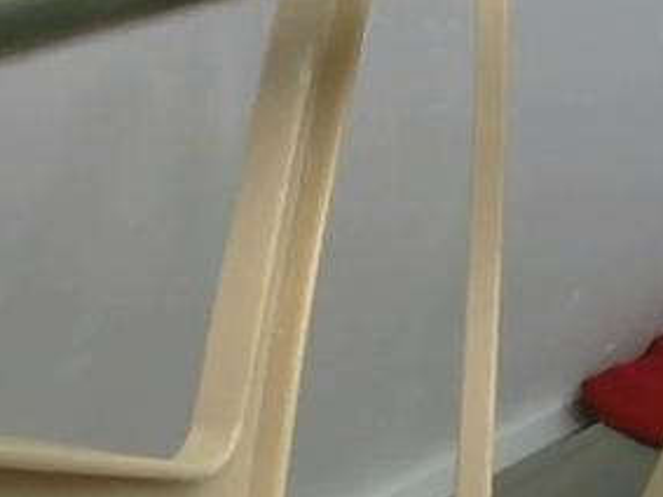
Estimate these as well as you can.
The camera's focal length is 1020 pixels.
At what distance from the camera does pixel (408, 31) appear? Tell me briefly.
Pixel (408, 31) appears at a camera distance of 20.6 inches.

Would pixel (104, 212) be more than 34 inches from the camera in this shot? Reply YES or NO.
NO

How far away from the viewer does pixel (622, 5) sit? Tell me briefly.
From where the picture was taken, pixel (622, 5) is about 24.0 inches away.

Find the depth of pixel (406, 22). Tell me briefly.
The z-distance from the camera to pixel (406, 22) is 20.4 inches.

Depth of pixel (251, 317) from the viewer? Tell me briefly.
In this image, the depth of pixel (251, 317) is roughly 4.1 inches.

